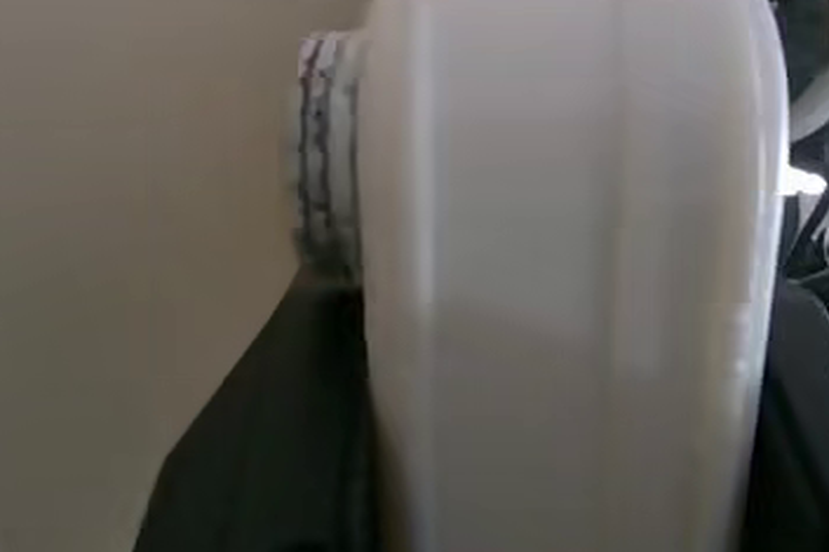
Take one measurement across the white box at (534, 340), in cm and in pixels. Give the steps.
Actual span ≈ 2.7 cm
Endpoints: (367, 340), (766, 340)
Span in the image = 766 - 367 = 399 px
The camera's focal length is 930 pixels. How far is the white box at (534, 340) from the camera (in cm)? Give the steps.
Distance from the camera = focal length * actual span / span in the image = 930 * 2.7 / 399 = 6.3 cm
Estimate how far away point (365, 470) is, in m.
0.062
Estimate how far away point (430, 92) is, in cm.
6.1
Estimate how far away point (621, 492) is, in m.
0.063
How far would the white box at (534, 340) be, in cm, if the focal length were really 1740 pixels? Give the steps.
Distance from the camera = focal length * actual span / span in the image = 1740 * 2.7 / 399 = 11.8 cm
